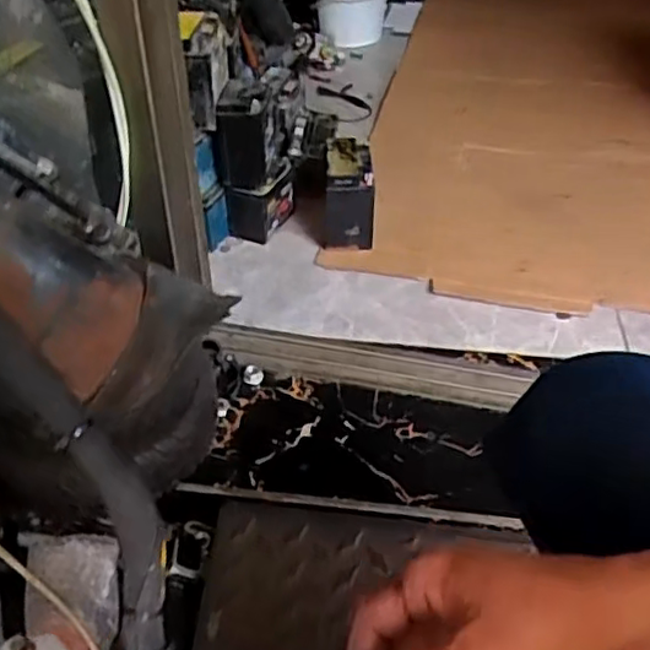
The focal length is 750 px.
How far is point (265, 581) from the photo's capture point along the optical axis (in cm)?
77.3

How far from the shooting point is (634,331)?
3.456 feet

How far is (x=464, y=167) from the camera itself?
140.4 cm

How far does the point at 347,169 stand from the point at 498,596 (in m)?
0.857

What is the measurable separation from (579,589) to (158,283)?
0.271m

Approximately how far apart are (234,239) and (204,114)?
0.718 ft

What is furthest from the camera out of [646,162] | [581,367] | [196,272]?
[646,162]

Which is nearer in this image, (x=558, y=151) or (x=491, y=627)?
(x=491, y=627)

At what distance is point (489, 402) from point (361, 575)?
28.4 centimetres

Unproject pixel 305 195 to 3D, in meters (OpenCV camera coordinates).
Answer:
(-0.033, -0.226, 1.304)

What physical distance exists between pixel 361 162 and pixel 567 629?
902 mm

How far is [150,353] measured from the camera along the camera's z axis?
0.446 m

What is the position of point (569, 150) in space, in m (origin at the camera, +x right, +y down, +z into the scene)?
(0.467, -0.334, 1.438)

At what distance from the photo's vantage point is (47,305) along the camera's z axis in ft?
1.238

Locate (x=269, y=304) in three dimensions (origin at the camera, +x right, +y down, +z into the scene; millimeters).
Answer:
(-81, -30, 1087)

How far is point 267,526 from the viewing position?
0.805m

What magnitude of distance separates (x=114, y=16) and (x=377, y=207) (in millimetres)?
551

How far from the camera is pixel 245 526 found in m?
0.815

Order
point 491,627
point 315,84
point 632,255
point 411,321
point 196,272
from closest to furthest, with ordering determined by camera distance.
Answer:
point 491,627
point 196,272
point 411,321
point 632,255
point 315,84

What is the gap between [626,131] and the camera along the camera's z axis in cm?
146.1

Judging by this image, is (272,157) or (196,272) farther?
(272,157)

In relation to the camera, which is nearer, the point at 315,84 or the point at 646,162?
the point at 646,162

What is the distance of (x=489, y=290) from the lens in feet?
3.689
